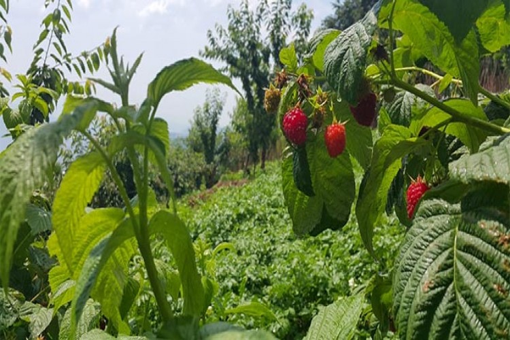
[INFO] larger camera distance the ripe raspberry at column 415, row 194 or the spot at pixel column 185, row 247: The ripe raspberry at column 415, row 194
[INFO] the spot at pixel column 409, row 174 depth: 531 mm
[INFO] the serrated leaf at column 381, row 178 depth from viewpoint: 487 mm
[INFO] camera-to-spot at pixel column 301, row 105 distance: 540 mm
[INFO] camera range to the spot at pixel column 161, row 222: 341 mm
